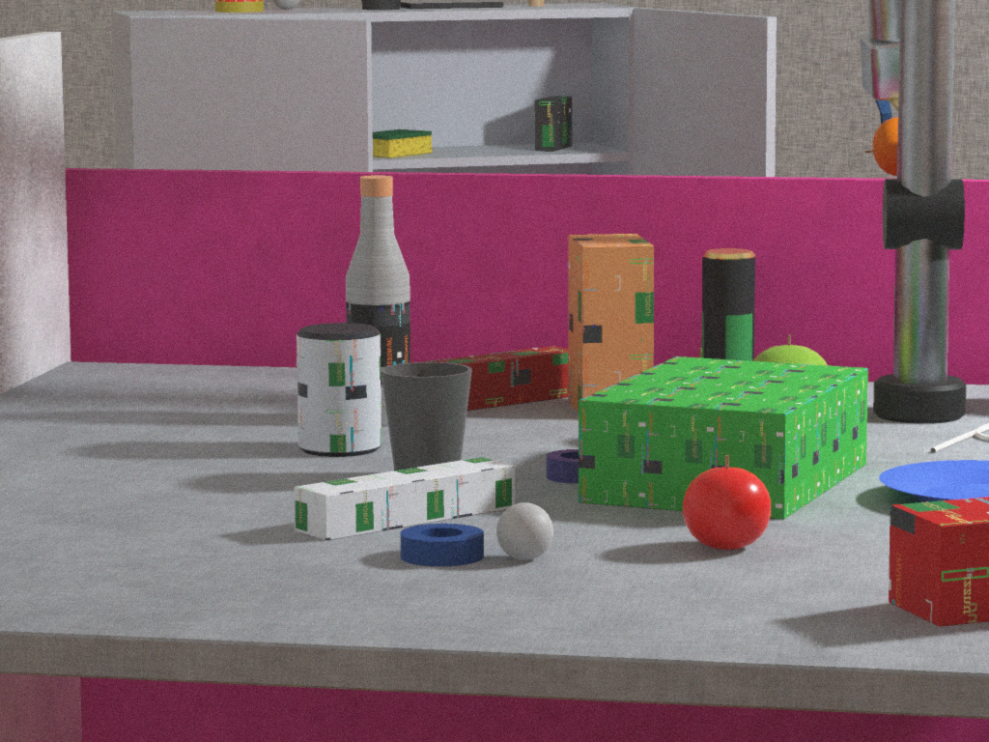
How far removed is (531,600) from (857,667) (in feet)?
0.905

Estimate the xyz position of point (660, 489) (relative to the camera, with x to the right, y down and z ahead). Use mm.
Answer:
(134, 95, 2348)

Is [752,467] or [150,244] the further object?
[150,244]

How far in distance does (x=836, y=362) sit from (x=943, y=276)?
1.001 ft

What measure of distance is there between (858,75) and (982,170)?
0.303 meters

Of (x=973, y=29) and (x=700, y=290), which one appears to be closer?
(x=700, y=290)

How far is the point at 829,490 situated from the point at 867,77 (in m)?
0.779

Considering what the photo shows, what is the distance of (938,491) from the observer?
2396 mm

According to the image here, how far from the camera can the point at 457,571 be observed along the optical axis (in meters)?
2.143

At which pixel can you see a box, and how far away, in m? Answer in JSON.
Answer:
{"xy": [716, 418], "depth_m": 2.320}

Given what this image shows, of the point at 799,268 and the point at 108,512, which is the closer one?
the point at 108,512

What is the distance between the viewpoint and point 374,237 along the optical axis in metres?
2.701

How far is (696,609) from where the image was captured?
79.84 inches

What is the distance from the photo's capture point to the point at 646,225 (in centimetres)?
301.6

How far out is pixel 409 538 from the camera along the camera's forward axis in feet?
7.108

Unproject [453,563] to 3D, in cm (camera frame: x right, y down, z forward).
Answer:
(-3.0, 14.3, 215.9)

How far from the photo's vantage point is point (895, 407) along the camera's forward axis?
272.0 cm

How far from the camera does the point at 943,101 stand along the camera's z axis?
8.798ft
